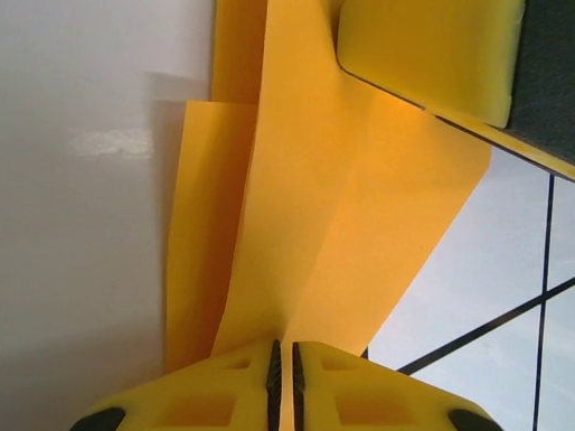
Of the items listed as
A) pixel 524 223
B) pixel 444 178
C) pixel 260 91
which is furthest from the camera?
pixel 524 223

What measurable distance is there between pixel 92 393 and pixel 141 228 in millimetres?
30

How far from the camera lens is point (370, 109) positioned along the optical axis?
0.105m

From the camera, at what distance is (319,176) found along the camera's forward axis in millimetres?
97

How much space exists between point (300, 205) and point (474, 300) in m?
0.086

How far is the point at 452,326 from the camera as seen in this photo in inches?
5.61

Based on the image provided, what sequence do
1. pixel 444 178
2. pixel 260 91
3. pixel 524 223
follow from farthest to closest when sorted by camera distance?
pixel 524 223, pixel 444 178, pixel 260 91

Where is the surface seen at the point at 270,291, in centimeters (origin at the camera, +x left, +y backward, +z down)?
(0.4, -9.4, 1.6)

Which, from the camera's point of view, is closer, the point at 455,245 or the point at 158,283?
the point at 158,283

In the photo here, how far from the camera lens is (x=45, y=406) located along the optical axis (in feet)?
0.244

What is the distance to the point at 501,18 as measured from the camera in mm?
69

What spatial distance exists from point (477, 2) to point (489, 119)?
0.062ft

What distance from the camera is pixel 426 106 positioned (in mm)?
89

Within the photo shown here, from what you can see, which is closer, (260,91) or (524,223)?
(260,91)

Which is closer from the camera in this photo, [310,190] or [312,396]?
[312,396]

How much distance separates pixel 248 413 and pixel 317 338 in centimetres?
4.3

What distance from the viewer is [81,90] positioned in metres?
0.070

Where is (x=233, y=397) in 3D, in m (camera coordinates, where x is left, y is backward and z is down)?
(0.009, -0.070, 0.029)

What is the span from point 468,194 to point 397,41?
0.220ft

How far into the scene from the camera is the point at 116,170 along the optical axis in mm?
75

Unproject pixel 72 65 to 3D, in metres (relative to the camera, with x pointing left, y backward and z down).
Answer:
(0.034, -0.068, -0.024)

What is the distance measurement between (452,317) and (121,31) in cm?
12.3

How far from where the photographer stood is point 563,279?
0.186 meters
